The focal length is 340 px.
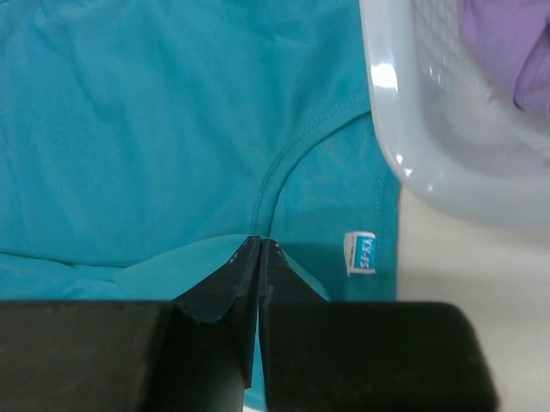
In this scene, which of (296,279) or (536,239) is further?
(536,239)

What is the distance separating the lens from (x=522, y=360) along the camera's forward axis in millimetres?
182

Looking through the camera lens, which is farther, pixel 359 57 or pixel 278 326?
pixel 359 57

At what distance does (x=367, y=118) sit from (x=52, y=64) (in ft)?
1.011

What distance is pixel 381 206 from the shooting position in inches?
8.31

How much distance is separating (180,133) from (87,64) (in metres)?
0.126

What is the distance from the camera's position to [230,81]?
0.817 ft

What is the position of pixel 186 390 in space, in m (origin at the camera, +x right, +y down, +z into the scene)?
(-0.013, 0.026, 0.048)

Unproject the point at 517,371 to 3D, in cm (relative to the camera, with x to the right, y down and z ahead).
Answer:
(13.4, 8.9, 18.4)

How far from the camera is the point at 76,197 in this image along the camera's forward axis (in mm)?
317

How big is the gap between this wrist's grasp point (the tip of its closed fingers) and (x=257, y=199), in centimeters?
9.8

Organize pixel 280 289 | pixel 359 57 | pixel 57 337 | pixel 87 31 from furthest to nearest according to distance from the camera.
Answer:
pixel 87 31, pixel 359 57, pixel 280 289, pixel 57 337

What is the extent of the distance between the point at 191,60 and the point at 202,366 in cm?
25.6

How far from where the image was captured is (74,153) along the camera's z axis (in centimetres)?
31.6

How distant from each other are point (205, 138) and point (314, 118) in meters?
0.087

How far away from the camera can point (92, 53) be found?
302mm

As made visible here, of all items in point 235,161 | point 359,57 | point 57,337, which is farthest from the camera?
point 235,161

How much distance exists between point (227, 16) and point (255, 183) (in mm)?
124

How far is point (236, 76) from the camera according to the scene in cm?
24.7

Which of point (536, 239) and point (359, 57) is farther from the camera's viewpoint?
point (359, 57)

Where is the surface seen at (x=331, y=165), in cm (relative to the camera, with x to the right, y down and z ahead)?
(3.7, -3.1, 22.5)

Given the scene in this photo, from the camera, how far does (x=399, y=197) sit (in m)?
0.202

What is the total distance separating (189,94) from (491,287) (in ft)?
0.800

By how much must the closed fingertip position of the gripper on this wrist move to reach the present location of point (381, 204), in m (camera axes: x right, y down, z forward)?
(0.073, -0.021, 0.062)

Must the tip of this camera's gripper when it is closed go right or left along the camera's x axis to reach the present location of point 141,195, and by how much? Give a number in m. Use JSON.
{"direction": "left", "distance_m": 0.108}

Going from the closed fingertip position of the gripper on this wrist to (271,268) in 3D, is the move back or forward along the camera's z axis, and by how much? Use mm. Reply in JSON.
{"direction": "back", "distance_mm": 43}

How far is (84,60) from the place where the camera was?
0.306 m
